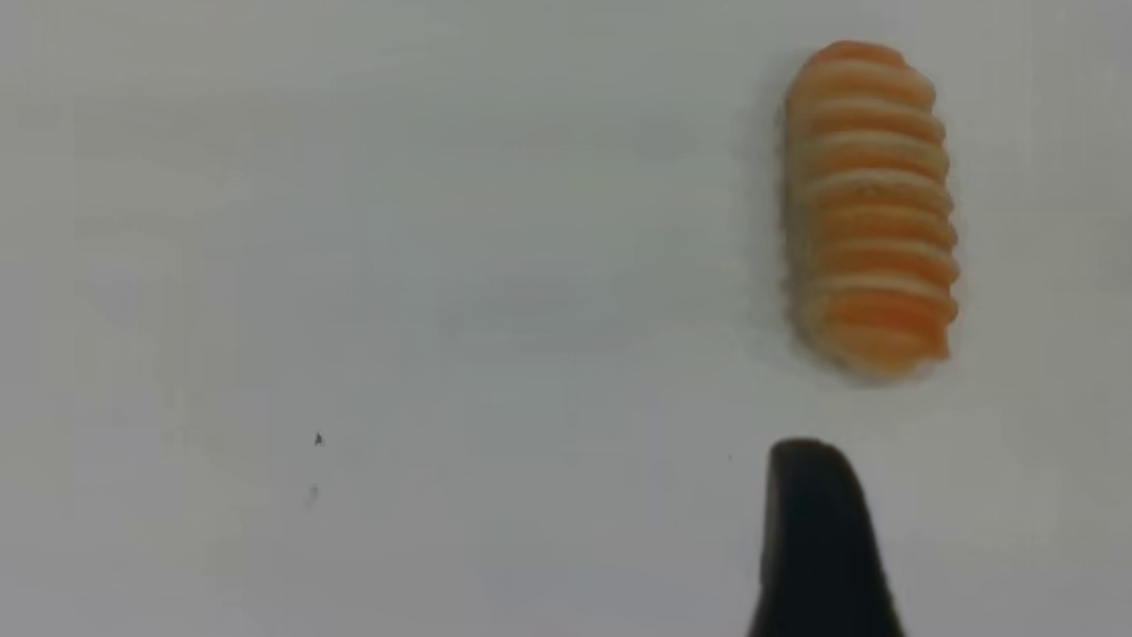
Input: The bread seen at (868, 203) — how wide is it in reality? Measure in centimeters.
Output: Around 6.5 centimeters across.
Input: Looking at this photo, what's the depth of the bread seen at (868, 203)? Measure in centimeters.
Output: Looks like 47.6 centimeters.
